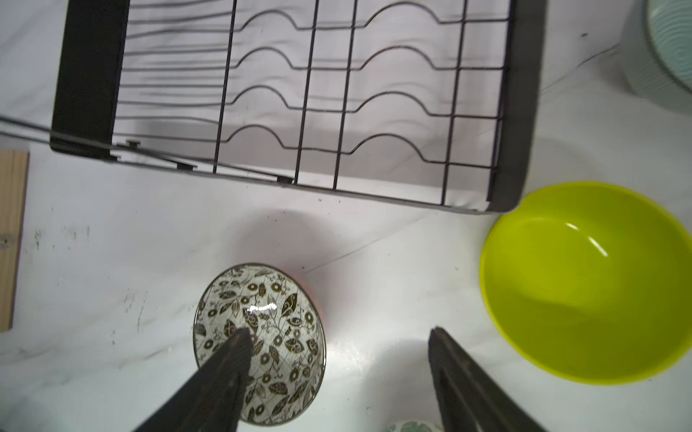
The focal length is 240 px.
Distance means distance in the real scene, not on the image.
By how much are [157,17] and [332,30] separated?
8.88 inches

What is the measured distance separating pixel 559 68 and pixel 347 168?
18.8 cm

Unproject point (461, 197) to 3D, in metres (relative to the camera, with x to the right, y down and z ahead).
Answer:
(0.107, -0.007, 0.208)

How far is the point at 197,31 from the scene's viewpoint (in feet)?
0.870

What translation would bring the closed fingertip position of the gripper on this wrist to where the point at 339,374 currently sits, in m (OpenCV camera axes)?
(0.003, 0.101, 0.137)

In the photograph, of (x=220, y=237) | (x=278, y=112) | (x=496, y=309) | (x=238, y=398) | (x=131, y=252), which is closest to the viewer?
(x=238, y=398)

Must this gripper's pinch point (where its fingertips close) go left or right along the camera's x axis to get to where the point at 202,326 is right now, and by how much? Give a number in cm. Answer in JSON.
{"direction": "left", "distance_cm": 11.5}

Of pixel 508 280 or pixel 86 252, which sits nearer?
pixel 508 280

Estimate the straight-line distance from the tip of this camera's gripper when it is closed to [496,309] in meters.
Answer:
0.136

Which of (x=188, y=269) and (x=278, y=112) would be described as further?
(x=188, y=269)

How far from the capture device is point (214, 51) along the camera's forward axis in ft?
0.847

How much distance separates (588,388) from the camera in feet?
0.602

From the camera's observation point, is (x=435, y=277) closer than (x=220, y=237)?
Yes

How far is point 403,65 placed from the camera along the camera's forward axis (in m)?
0.207

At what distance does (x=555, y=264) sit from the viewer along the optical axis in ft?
0.599

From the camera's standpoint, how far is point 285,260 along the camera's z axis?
0.249 meters

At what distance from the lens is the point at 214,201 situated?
0.271 meters

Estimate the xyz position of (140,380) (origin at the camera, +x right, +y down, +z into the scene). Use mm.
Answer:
(-235, 196, 290)

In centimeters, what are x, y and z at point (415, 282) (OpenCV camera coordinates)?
(7.0, 6.4, 21.7)

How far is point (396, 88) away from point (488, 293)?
0.167 meters

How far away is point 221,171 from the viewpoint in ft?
0.881

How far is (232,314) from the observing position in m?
0.233

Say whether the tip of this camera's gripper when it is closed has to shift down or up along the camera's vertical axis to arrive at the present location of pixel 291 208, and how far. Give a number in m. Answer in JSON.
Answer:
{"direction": "up", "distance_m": 0.048}

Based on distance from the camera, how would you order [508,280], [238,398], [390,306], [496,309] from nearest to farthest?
[238,398] < [496,309] < [508,280] < [390,306]

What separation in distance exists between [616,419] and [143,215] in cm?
47.9

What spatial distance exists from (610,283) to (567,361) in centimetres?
6.4

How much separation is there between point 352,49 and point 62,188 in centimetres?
42.5
